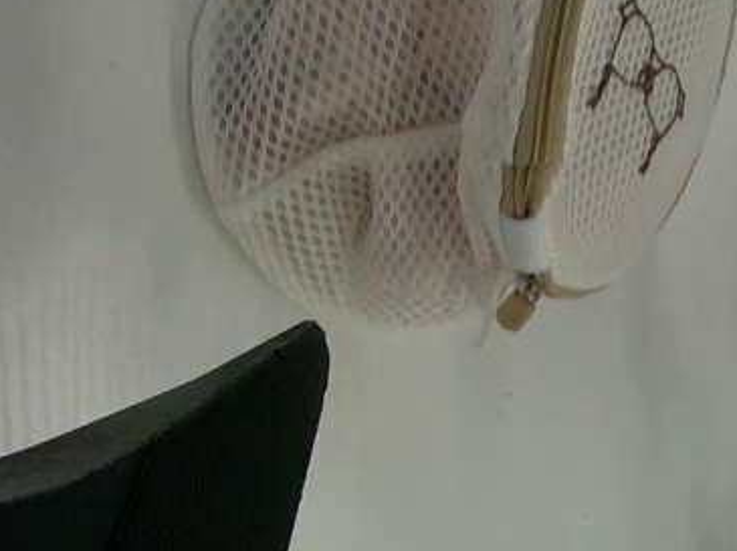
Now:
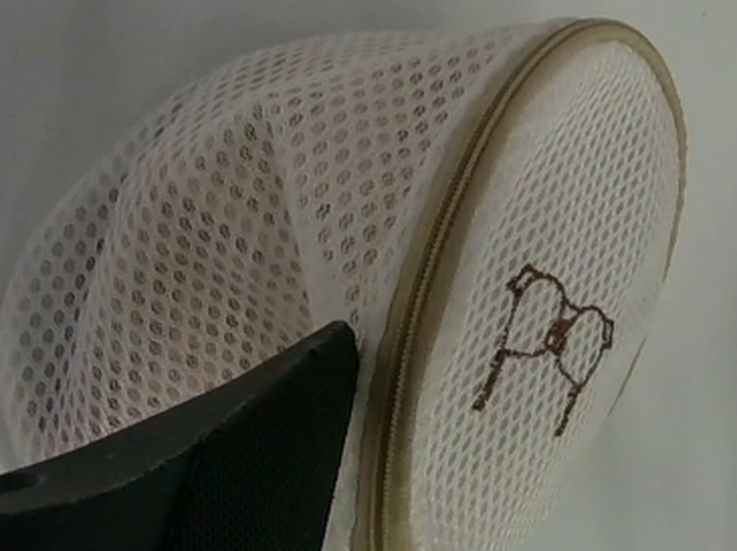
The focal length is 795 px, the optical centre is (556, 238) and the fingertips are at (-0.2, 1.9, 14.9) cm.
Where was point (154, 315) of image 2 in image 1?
[339, 3]
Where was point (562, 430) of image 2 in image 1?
[644, 171]
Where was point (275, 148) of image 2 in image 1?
out of view
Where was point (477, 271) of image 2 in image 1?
out of view
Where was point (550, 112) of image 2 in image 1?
out of view
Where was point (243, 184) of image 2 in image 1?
out of view
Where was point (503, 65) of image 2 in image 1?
out of view
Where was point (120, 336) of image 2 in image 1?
[312, 20]
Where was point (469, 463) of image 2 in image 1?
[581, 153]
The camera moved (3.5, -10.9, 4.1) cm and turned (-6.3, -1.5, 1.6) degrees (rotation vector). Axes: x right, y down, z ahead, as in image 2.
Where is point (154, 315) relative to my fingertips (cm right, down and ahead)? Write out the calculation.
Match in image 1: (339, 3)
Lens distortion: small
Without the rotation = (339, 3) rotated by (6.3, 1.5, -1.6) degrees = (345, -87)
Shift in y = -87 − 315 = -402 px
Pixels from centre = -87 − 238 = -325 px
Depth = (focal length × move down − pixels from centre × move ahead) ÷ shift = (795 × (-10.9) − (-325) × 4.1) ÷ (-402) = (-8665.5 − (-1332.5)) ÷ (-402) = -7333 ÷ (-402) = 18.2 cm
Right of the camera = (x − centre x) × depth ÷ focal length = (154 − 556) × 18.2 ÷ 795 = -9.2 cm
Down from the camera = (y − centre y) × depth ÷ focal length = (315 − 238) × 18.2 ÷ 795 = 1.8 cm
From the fingertips = (right, down, depth) − fingertips = (-9.2, 1.8, 18.2) − (-0.2, 1.9, 14.9) = (-9.0, -0.1, 3.3) cm
Would the fingertips close on that exact spot? no
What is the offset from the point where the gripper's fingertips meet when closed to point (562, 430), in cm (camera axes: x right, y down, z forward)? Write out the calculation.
Match in image 1: (644, 171)
Lens distortion: small
Without the rotation = (644, 171) rotated by (6.3, 1.5, -1.6) degrees = (664, 79)
Shift in y = 79 − 430 = -351 px
Pixels from centre = 79 − 238 = -159 px
Depth = (focal length × move down − pixels from centre × move ahead) ÷ shift = (795 × (-10.9) − (-159) × 4.1) ÷ (-351) = (-8665.5 − (-651.9)) ÷ (-351) = -8013.6 ÷ (-351) = 22.8 cm
Right of the camera = (x − centre x) × depth ÷ focal length = (562 − 556) × 22.8 ÷ 795 = 0.2 cm
Down from the camera = (y − centre y) × depth ÷ focal length = (430 − 238) × 22.8 ÷ 795 = 5.5 cm
From the fingertips = (right, down, depth) − fingertips = (0.2, 5.5, 22.8) − (-0.2, 1.9, 14.9) = (0.4, 3.6, 7.9) cm
Would the fingertips close on that exact spot? no
